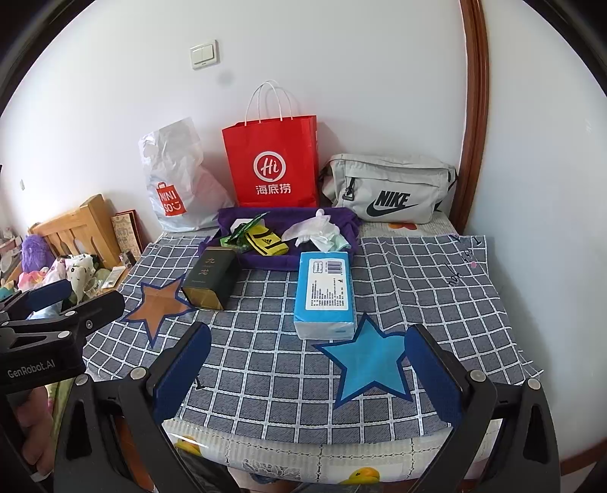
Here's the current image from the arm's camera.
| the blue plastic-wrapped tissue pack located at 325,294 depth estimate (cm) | 36.4 |
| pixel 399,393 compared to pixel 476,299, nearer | pixel 399,393 |
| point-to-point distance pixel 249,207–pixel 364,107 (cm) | 44.1 |
